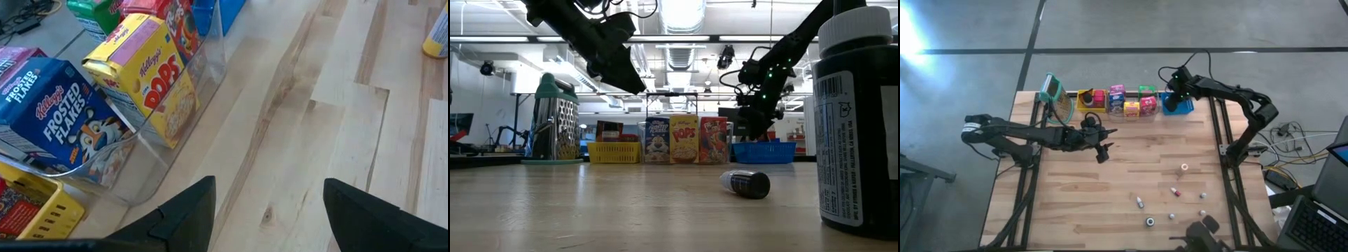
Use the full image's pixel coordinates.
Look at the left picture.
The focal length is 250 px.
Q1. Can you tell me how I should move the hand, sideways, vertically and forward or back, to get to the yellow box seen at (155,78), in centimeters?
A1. left by 9.7, then up by 3.1, then forward by 14.7

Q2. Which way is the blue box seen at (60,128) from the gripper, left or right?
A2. left

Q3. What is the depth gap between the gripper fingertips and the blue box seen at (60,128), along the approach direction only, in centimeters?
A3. 11.0

